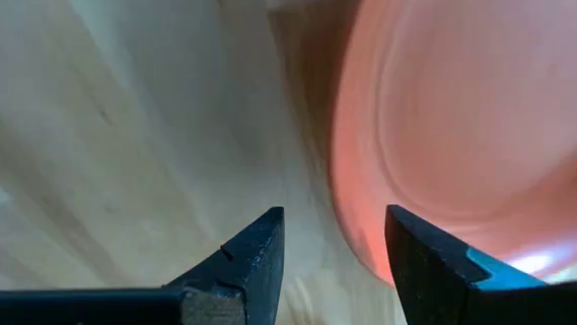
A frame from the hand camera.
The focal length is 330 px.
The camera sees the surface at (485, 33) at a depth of 109 mm.
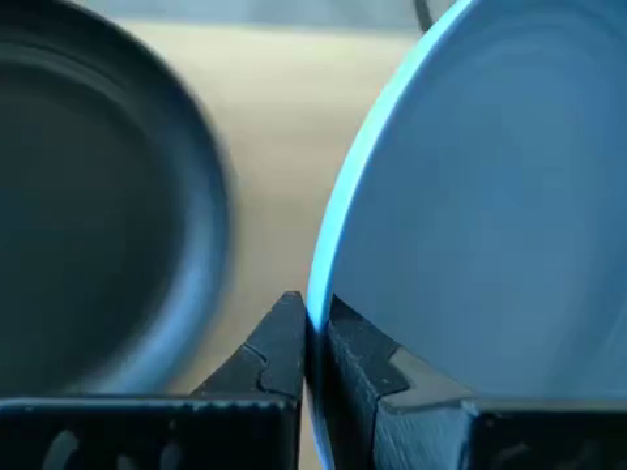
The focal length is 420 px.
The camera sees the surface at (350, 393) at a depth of 71 mm.
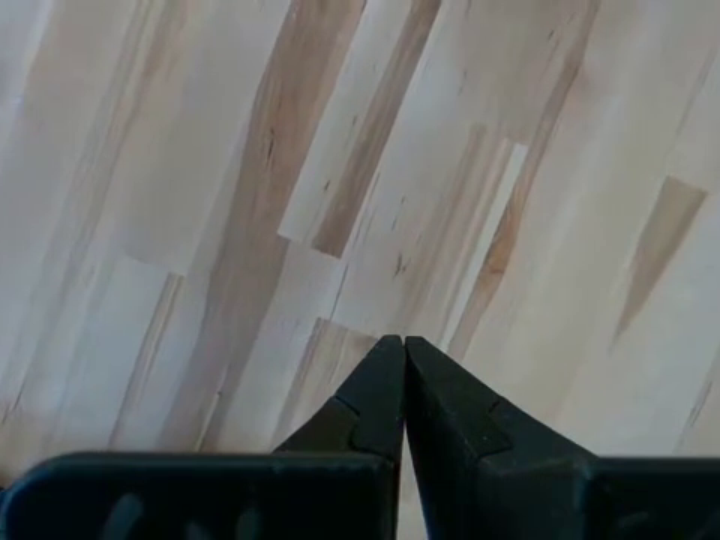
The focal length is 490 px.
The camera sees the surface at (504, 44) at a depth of 313 mm.
